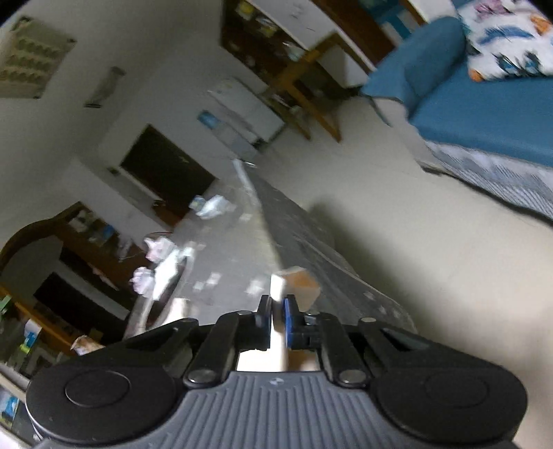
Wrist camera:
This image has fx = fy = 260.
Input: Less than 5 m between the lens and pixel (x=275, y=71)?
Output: Yes
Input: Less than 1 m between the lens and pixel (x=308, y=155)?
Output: No
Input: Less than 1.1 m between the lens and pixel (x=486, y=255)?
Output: Yes
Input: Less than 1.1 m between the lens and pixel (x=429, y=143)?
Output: Yes
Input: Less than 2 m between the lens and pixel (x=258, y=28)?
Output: No
